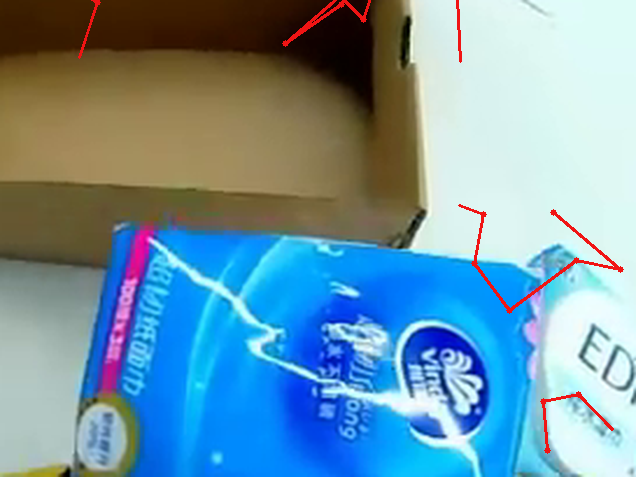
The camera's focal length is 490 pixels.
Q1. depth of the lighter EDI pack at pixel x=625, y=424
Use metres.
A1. 0.160 m

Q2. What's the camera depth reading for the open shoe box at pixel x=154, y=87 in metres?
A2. 0.273 m

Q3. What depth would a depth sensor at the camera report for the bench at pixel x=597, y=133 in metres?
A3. 0.298 m

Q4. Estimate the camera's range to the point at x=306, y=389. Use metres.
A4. 0.075 m

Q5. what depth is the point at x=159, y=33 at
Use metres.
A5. 0.272 m

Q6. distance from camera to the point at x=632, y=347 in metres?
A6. 0.174 m

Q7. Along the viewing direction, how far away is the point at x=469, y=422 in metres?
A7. 0.075 m

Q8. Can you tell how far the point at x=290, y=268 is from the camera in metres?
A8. 0.085 m

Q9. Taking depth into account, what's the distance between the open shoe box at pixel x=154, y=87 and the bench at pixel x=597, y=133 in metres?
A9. 0.293 m

